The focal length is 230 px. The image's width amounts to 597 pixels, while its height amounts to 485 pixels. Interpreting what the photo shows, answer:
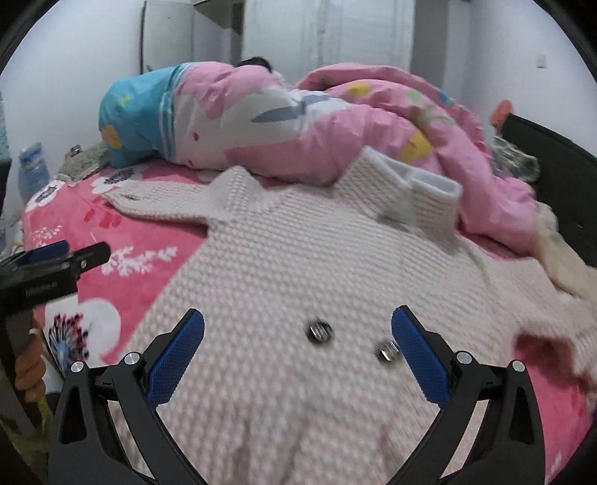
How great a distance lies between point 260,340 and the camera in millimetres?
201

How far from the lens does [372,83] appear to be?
15.81 inches

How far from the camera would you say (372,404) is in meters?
0.159

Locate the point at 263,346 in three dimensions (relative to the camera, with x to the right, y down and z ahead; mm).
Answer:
(-30, 92, 198)

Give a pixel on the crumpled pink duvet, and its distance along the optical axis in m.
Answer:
(336, 123), 0.389 m

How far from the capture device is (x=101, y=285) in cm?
24.9

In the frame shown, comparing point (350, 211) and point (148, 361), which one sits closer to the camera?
point (148, 361)

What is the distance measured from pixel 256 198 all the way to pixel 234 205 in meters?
0.048

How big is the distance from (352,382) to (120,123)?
0.832 meters

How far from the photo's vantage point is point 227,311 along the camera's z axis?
0.217 meters

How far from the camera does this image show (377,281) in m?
0.252

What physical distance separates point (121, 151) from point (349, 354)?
33.82 inches

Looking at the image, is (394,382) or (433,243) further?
(433,243)

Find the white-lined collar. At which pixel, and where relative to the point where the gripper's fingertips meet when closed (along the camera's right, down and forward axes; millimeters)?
[422, 187], offset (207, -135, 202)

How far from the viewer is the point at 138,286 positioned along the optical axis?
0.857ft

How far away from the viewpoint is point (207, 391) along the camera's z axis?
6.25 inches

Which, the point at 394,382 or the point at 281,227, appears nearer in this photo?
the point at 394,382

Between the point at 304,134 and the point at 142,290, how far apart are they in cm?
37.5

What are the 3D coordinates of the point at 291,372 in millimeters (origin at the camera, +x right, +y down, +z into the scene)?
(-4, 110, 180)
